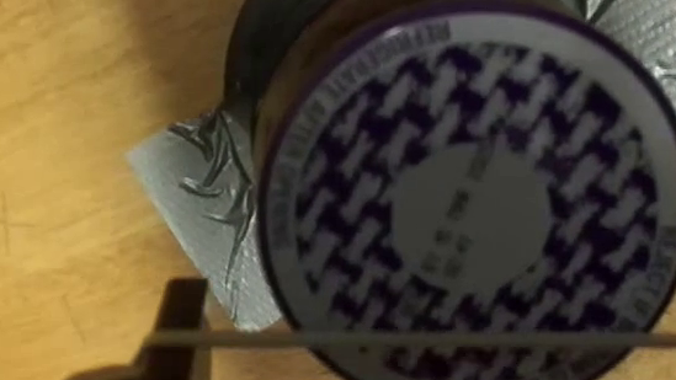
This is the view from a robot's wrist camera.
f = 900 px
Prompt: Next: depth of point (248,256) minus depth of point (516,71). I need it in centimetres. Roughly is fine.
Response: approx. 15 cm

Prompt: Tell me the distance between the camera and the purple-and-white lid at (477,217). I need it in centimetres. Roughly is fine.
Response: approx. 14 cm

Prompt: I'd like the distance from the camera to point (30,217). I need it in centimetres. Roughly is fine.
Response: approx. 27 cm

